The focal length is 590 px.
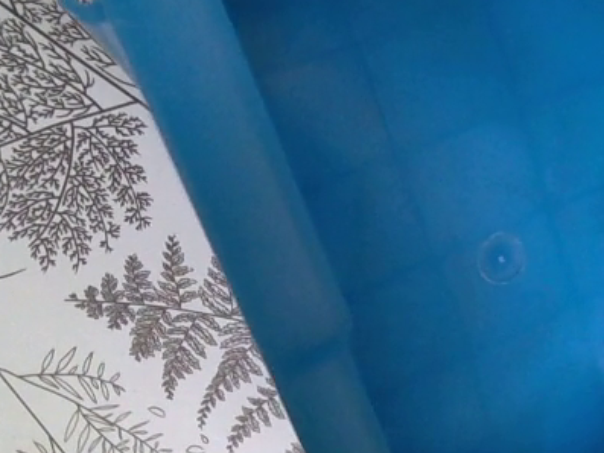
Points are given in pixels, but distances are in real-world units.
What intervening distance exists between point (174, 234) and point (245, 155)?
0.097 metres

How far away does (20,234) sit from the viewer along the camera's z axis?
16.6 cm

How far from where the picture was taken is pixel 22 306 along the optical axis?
168mm

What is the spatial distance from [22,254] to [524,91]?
0.153 meters

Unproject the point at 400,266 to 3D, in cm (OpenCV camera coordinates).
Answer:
(3.0, 1.2, 17.9)

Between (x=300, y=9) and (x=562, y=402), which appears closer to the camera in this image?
(x=300, y=9)

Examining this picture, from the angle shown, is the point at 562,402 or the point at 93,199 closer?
the point at 93,199

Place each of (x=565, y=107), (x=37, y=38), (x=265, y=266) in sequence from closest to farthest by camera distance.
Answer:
(x=265, y=266) < (x=37, y=38) < (x=565, y=107)

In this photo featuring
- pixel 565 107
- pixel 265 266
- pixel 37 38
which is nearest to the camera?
pixel 265 266

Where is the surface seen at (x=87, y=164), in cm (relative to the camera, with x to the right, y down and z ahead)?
(-5.7, -1.6, 16.7)

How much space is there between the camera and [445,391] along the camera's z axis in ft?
0.607

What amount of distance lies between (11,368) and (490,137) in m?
0.154

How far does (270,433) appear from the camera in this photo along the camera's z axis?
0.594ft

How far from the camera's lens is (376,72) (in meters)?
0.173

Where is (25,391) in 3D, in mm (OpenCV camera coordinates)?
(-78, 47, 170)

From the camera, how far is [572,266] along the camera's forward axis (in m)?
0.188

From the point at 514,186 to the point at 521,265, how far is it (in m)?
0.025

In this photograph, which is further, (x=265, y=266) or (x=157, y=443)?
(x=157, y=443)

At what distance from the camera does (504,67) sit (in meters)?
0.179

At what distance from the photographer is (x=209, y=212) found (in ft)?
0.259

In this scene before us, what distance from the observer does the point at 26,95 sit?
0.164 m

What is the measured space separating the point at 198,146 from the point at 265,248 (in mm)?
16

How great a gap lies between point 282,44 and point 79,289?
3.46 inches
